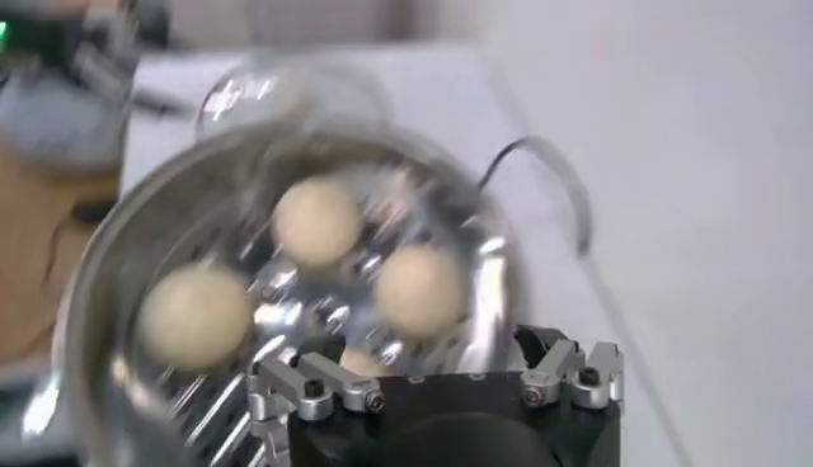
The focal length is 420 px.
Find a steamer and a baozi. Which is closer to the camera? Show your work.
Steamer: at (88, 305), depth ≈ 26.4 cm
Baozi: at (318, 220), depth ≈ 34.4 cm
Comparison: 26.4 < 34.4
Answer: steamer
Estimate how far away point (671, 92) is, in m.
0.391
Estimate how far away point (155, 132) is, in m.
0.607
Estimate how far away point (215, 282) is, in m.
0.312
